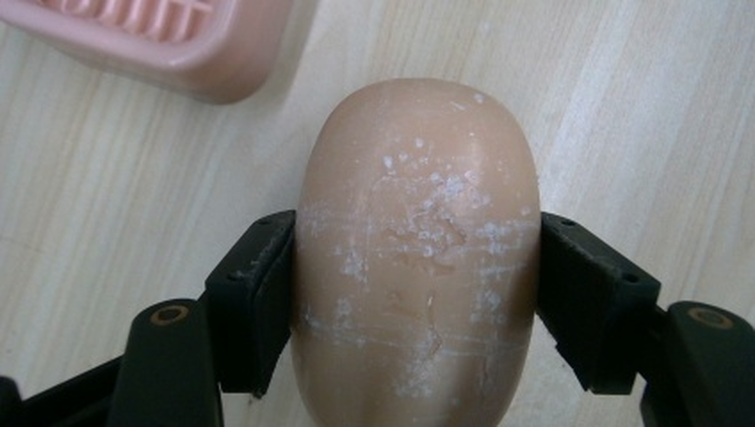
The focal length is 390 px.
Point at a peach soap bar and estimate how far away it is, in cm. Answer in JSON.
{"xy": [417, 214], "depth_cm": 7.3}
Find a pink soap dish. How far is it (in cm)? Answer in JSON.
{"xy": [194, 45], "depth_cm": 11.0}
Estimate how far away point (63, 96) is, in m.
0.15
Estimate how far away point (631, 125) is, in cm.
13.9
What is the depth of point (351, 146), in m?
0.08
